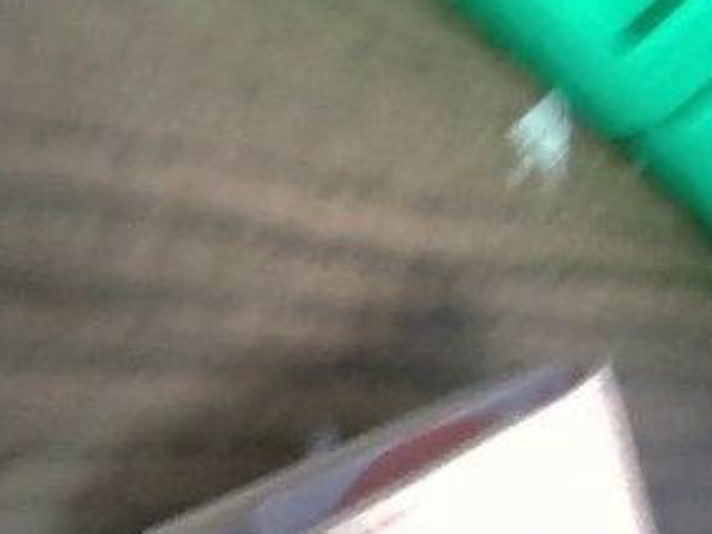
Query: i need the depth for the surface at [264, 259]
No need to be exact.
Result: ~14 cm
Query: What's the front-to-back distance from the surface at [194, 505] to the surface at [495, 191], relative to the camera? No need to be exact.
Result: ~5 cm
Query: Give the depth of the surface at [11, 324] relative to the camera. No need to be exact.
Result: ~12 cm
Query: Estimate how far the surface at [194, 505] lies from the surface at [11, 324] in the physical scene. No need to be exact.
Result: ~3 cm
Query: How far away does the surface at [89, 86] sit from the point where this was shot? No need to be exact.
Result: ~13 cm
